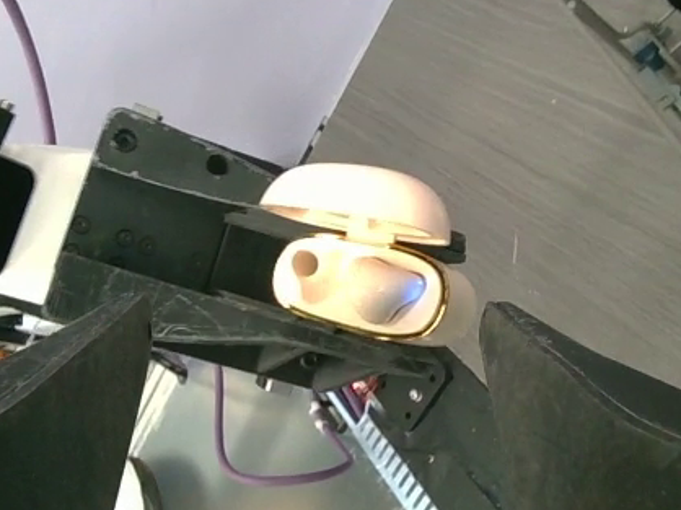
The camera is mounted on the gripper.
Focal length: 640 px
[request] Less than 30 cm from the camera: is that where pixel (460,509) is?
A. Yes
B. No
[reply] B. No
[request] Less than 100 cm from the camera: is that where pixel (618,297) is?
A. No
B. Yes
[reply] B. Yes
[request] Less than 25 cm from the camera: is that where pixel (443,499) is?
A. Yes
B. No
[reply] B. No
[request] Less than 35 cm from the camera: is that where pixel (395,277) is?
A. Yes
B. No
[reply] A. Yes
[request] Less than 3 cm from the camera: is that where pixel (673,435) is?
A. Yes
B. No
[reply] B. No
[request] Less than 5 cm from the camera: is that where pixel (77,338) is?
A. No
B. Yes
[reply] A. No
